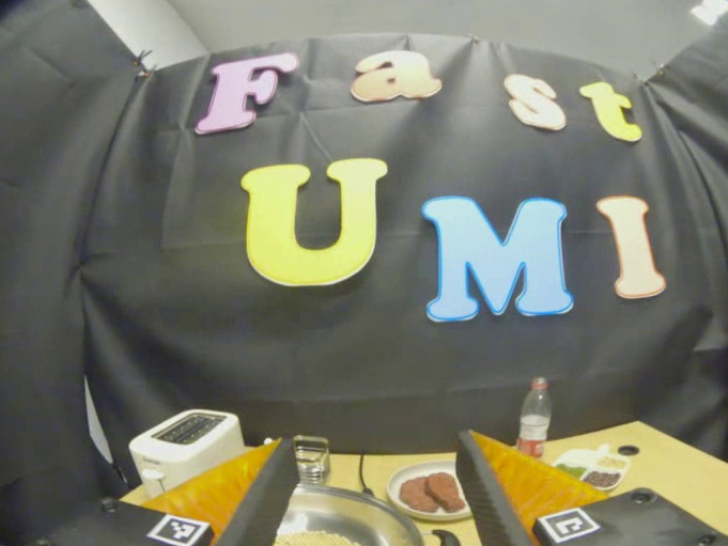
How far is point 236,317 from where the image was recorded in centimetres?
76.9

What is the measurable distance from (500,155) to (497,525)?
0.91 meters

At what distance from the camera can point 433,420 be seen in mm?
732

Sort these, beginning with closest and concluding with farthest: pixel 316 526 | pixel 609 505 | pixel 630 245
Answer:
pixel 609 505 → pixel 316 526 → pixel 630 245

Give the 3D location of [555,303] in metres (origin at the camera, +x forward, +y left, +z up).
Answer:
(0.754, -0.477, -0.081)

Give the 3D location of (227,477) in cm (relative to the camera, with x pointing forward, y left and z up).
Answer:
(9.4, 4.9, -8.1)

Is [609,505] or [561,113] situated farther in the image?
[561,113]

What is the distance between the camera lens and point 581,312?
29.22 inches

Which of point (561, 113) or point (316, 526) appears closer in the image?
point (316, 526)

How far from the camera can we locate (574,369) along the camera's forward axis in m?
0.72

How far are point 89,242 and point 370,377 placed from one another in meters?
0.95

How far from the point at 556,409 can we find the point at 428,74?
1.13 meters

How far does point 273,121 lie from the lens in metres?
0.84

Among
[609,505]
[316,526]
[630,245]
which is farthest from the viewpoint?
[630,245]

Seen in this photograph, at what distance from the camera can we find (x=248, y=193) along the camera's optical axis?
0.80 meters

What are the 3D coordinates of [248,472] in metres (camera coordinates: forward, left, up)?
(0.100, 0.043, -0.082)

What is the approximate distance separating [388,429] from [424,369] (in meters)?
0.19

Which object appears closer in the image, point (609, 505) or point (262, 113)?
point (609, 505)

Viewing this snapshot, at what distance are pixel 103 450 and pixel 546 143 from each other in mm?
1658

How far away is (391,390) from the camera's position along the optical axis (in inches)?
29.43

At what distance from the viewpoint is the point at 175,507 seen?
6.7 centimetres

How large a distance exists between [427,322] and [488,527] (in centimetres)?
70.3

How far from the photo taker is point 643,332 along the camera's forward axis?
2.331ft
